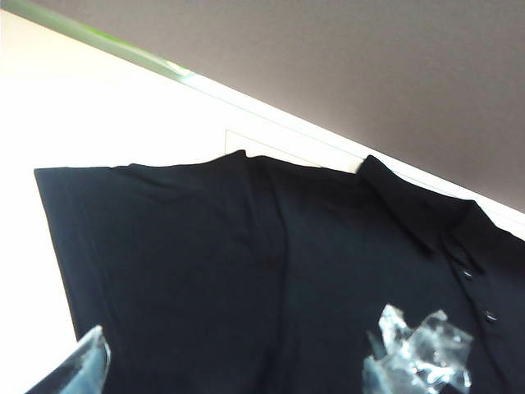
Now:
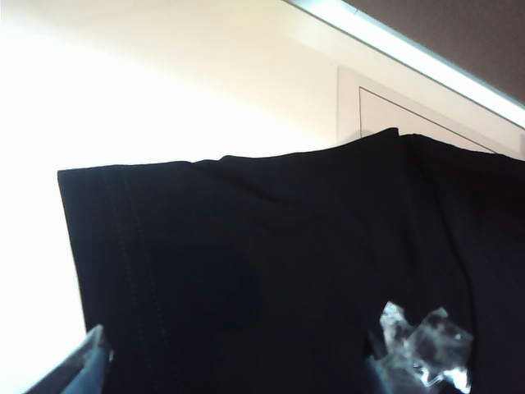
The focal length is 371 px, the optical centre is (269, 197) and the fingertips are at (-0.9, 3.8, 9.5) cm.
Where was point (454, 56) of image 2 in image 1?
[286, 108]
